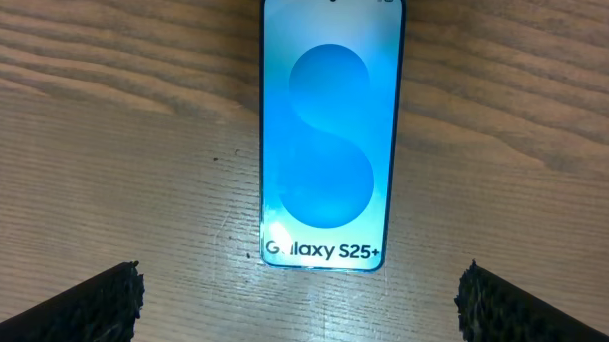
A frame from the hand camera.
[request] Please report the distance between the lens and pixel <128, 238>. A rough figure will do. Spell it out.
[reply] eight inches
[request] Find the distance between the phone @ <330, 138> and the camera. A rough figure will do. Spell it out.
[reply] seven inches
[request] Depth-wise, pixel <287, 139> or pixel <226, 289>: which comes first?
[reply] pixel <287, 139>
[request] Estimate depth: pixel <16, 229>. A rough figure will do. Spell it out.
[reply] eight inches
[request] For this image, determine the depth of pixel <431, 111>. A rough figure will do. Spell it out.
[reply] seven inches
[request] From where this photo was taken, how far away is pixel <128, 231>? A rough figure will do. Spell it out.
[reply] eight inches
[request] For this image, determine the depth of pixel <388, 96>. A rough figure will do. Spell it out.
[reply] seven inches
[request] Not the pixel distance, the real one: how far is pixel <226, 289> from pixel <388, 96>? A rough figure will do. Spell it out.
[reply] six inches
